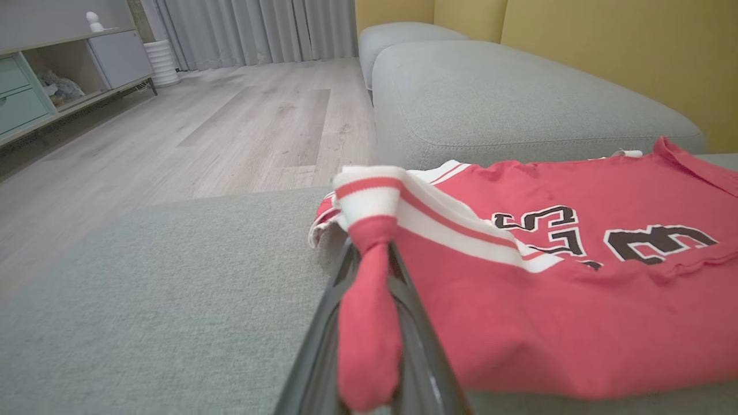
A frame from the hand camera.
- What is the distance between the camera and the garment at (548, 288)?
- I'd estimate 14.0 cm.
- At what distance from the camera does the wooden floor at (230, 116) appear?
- 168.9 cm from the camera.
